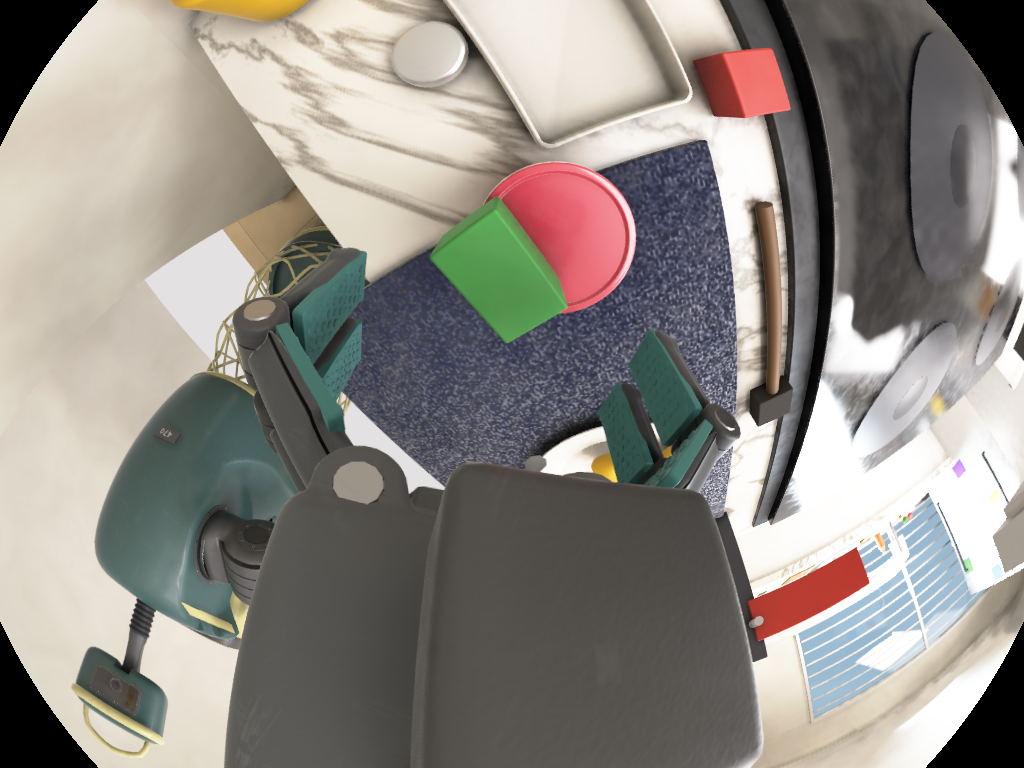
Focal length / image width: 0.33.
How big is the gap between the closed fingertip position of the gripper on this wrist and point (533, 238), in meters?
0.100

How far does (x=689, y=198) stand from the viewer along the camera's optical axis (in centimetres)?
21.6

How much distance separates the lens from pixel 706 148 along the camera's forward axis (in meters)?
0.187

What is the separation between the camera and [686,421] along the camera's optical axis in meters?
0.100

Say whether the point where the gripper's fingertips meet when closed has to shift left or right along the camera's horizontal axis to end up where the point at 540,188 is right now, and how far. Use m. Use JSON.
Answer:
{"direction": "right", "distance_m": 0.022}

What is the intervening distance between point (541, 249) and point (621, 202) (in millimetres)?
60

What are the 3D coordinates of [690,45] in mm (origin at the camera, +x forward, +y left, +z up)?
(136, -133, 253)

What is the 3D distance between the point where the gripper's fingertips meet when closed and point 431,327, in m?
0.180

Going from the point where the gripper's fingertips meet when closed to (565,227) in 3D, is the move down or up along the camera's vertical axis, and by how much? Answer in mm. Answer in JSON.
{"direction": "up", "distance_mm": 80}

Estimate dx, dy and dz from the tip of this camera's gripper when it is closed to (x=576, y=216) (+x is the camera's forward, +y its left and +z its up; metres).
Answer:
(0.055, -0.045, 0.086)

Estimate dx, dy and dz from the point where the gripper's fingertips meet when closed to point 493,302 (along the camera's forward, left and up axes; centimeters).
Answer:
(4.9, 0.5, 2.8)

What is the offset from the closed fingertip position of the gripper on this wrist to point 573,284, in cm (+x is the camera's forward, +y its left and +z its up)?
(8.6, -4.7, 5.0)

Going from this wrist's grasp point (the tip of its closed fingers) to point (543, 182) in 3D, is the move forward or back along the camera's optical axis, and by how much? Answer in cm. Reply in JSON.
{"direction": "forward", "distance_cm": 4.1}

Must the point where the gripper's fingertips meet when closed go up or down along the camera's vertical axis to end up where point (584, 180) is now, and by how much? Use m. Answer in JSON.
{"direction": "up", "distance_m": 0.103}

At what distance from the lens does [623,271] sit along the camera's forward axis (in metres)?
0.212

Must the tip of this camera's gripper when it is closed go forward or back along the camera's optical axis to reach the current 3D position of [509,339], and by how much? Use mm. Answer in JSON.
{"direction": "forward", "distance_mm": 66}

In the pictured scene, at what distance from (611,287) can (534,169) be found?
0.095 m

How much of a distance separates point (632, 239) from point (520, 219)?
7.3cm

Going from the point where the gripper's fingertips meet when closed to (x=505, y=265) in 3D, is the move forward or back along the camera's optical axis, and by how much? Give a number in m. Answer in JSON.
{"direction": "forward", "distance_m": 0.035}

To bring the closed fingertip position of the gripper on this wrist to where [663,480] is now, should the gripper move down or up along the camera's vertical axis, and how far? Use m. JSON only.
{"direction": "down", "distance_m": 0.040}
